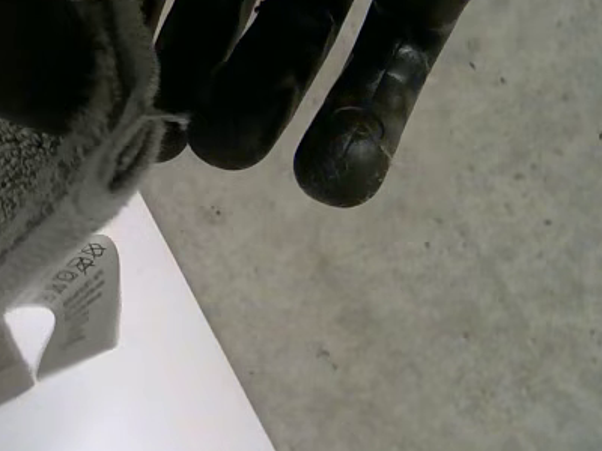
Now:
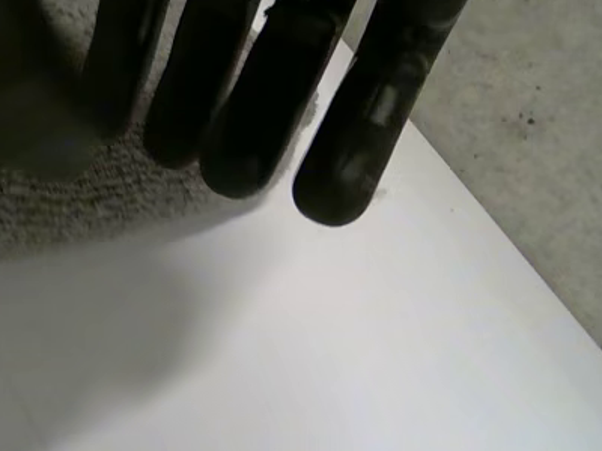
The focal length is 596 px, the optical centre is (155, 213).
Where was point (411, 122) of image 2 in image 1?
[142, 198]
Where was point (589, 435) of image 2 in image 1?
[165, 435]
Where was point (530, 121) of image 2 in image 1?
[217, 212]
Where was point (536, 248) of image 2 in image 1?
[211, 307]
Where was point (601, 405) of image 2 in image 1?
[201, 420]
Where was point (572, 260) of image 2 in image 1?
[232, 319]
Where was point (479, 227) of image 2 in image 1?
[162, 286]
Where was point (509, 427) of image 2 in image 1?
[75, 417]
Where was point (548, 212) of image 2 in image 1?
[221, 281]
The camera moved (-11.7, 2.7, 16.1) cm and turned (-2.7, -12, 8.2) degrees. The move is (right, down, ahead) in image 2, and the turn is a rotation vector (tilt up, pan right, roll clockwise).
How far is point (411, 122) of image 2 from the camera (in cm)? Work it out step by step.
Same point in image 1: (142, 198)
Lens distortion: small
Without the rotation = (142, 198) rotated by (2.7, 12, -8.2) degrees = (264, 162)
Shift in x = 264 - 411 = -147 px
Pixels from centre = 264 - 155 = 109 px
Depth = (focal length * move right - pixels from centre * move ahead) / shift = (596 * (-11.7) - 109 * 16.1) / (-147) = (-6973.2 - 1754.9) / (-147) = -8728.1 / (-147) = 59.4 cm
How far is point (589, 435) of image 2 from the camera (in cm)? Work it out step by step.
Same point in image 1: (165, 435)
Lens distortion: small
Without the rotation = (165, 435) rotated by (2.7, 12, -8.2) degrees = (321, 397)
Shift in x = 321 - 589 = -268 px
Pixels from centre = 321 - 155 = 166 px
Depth = (focal length * move right - pixels from centre * move ahead) / shift = (596 * (-11.7) - 166 * 16.1) / (-268) = (-6973.2 - 2672.6) / (-268) = -9645.8 / (-268) = 36.0 cm
